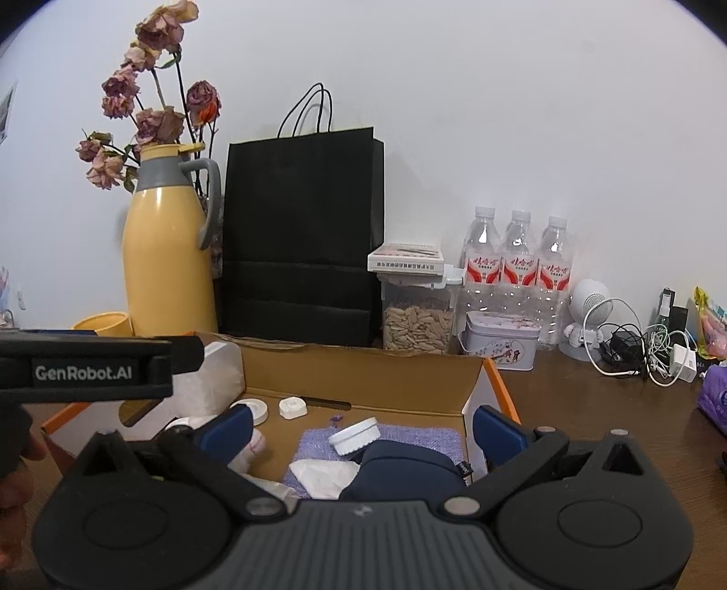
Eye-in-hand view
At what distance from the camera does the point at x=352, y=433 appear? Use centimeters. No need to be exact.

around 26 centimeters

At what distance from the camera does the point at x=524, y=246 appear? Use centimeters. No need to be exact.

around 50 centimeters

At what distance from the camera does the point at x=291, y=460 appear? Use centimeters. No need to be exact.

around 27 centimeters

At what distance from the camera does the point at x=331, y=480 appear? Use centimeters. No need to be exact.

around 21 centimeters

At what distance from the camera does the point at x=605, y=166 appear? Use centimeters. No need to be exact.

around 43 centimeters

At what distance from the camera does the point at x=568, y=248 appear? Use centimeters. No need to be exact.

around 47 centimeters

